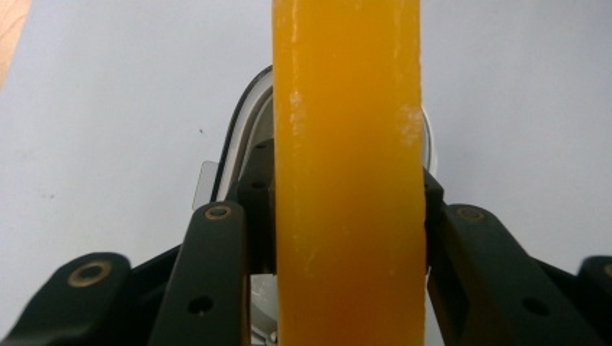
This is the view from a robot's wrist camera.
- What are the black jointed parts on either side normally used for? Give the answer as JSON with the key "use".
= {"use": "gripping and holding objects"}
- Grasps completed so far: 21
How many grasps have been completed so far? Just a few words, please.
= 21 grasps
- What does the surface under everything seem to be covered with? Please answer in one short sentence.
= It seems to be covered with plain white paper or a smooth white board.
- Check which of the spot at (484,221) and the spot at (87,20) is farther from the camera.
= spot at (87,20)
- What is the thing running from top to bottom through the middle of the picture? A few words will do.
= A smooth orange bar
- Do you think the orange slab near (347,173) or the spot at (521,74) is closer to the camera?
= orange slab near (347,173)
